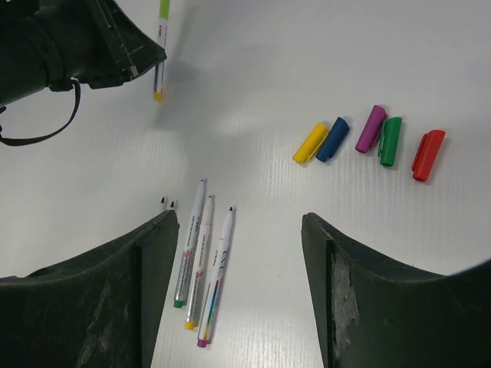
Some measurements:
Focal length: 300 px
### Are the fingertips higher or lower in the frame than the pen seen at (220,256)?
higher

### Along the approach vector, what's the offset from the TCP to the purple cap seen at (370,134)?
4.4 in

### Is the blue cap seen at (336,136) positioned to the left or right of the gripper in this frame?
right

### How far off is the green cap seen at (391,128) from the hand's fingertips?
6.6 in

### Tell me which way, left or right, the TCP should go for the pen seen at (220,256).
left

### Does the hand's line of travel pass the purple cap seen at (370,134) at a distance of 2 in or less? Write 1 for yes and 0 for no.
0

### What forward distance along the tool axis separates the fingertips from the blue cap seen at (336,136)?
4.7 in

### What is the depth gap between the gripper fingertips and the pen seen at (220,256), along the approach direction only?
1.8 in

